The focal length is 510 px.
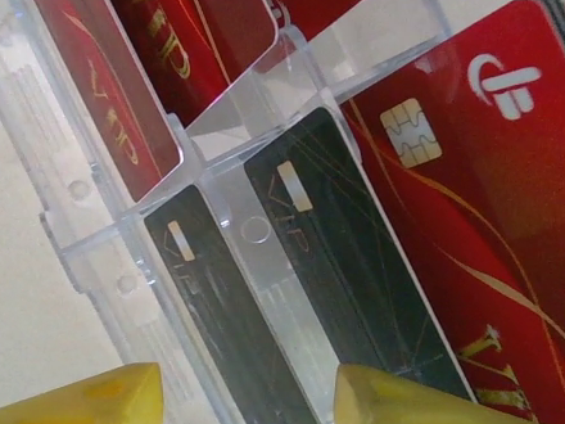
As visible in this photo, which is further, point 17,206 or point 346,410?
point 17,206

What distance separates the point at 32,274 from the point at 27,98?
0.06 meters

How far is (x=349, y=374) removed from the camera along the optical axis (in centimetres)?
8.7

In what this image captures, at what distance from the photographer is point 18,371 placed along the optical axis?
17.1 cm

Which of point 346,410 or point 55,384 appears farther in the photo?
point 55,384

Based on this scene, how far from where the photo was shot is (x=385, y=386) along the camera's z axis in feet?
0.27

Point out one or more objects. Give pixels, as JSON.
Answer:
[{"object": "clear tray", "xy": [1, 40]}]

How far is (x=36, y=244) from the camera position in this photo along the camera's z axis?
0.17 m

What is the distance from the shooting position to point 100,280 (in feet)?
0.56

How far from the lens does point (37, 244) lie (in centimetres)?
17.1

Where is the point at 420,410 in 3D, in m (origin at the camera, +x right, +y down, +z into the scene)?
(0.020, 0.029, 0.075)

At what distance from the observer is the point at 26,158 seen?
0.17 metres

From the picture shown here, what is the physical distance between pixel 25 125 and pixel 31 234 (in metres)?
0.04

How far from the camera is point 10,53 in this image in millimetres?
168

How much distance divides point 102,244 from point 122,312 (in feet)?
0.08

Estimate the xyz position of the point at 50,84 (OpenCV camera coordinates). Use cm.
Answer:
(-8.1, -4.4, 16.9)
